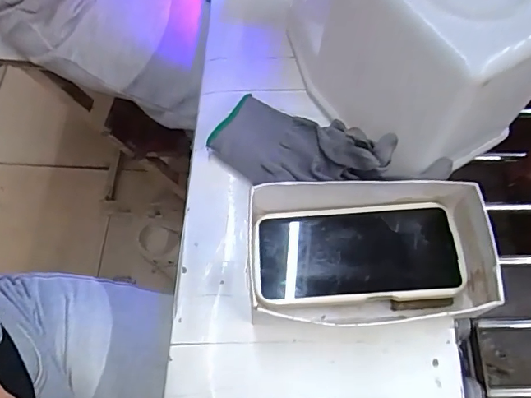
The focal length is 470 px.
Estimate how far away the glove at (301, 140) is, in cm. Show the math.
Opposite edges: (213, 130), (381, 178)
Real size across the line of sight: about 15.8 cm
Size in the image = sqrt((381 - 213)^2 + (178 - 130)^2) = 175 px
Depth = focal length * real size / size in the image = 470 * 15.8 / 175 = 42.4 cm
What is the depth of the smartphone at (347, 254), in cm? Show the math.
Opposite edges: (253, 261), (462, 249)
Real size across the line of sight: about 17.3 cm
Size in the image = sqrt((462 - 253)^2 + (261 - 249)^2) = 209 px
Depth = focal length * real size / size in the image = 470 * 17.3 / 209 = 38.9 cm
